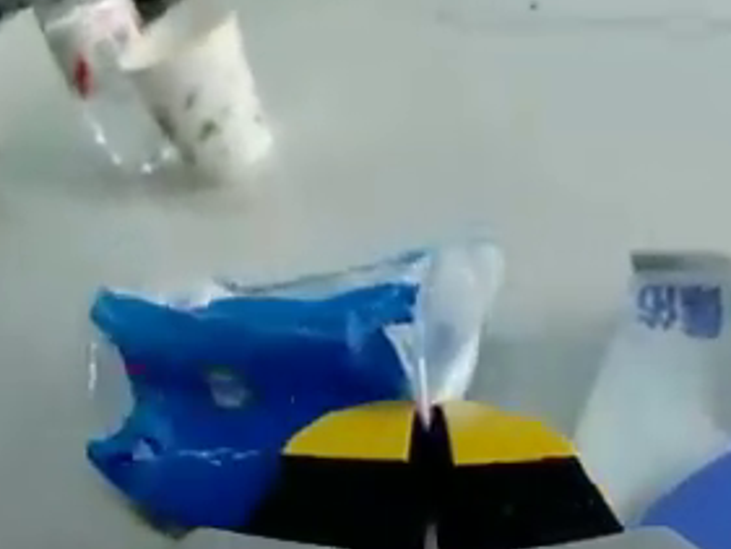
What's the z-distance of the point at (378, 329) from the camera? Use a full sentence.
The point at (378, 329) appears at a camera distance of 123 mm.
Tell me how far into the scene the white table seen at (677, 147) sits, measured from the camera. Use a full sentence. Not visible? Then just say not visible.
The camera is separated from the white table seen at (677, 147) by 206 mm.
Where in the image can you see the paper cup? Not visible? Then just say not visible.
(209, 94)
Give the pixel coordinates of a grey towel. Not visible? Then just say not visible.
not visible
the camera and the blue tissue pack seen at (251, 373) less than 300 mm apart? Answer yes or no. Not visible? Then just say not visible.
Yes
